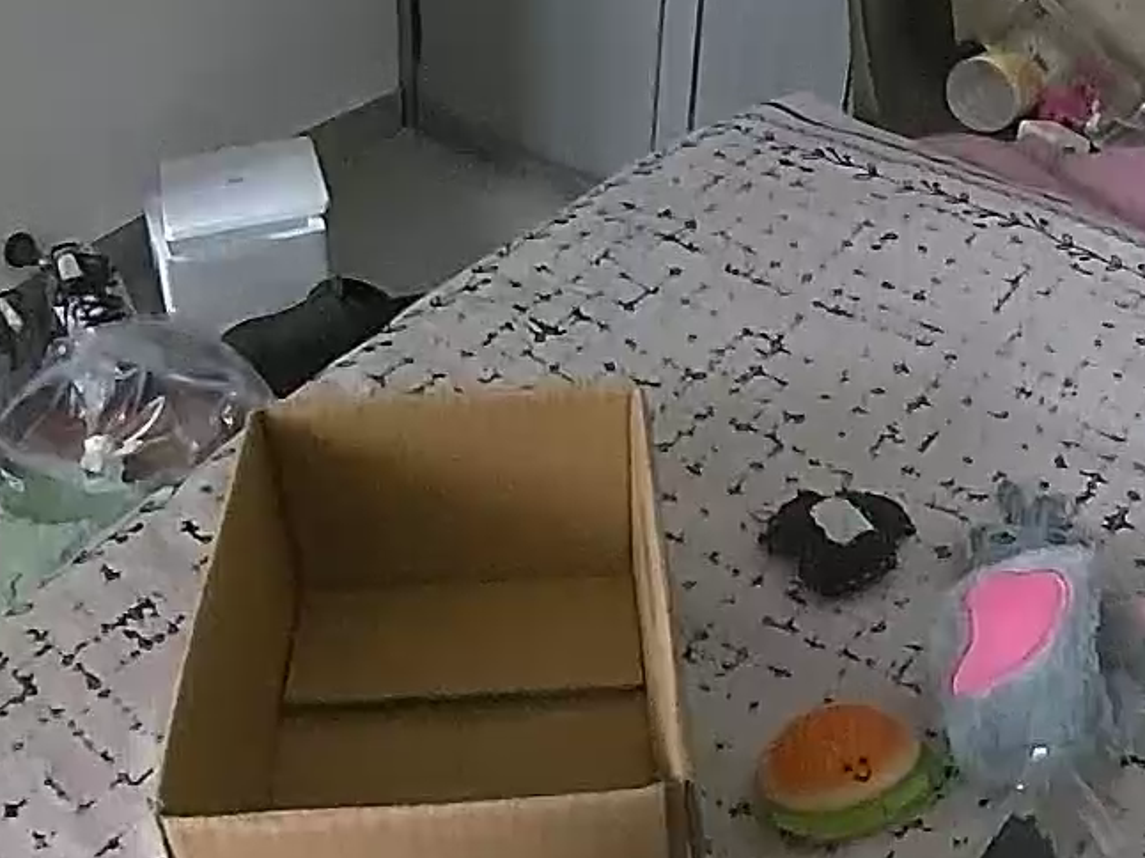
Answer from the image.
If a tape measure were stretched from the grey-and-pink plush located at (1028, 662) to the burger plush located at (846, 773), which way would it unroll in the image, left or right?
Options: left | right

left

The grey-and-pink plush located at (1028, 662) lands on which side, right or left, if the image is flipped top-to-bottom?
Options: right | left

right

Which side edge of the image, right or left, would the burger plush located at (846, 773) reach if pushed sideways along the longest route out?
Options: right | left

left

If the photo is revealed on screen with a downward wipe, which of the dark scrunchie or the burger plush located at (846, 773) shows up first?
Options: the burger plush | the dark scrunchie

the dark scrunchie

Working up from the photo's lower edge, would the burger plush located at (846, 773) be met later than the dark scrunchie?
Options: yes | no

no

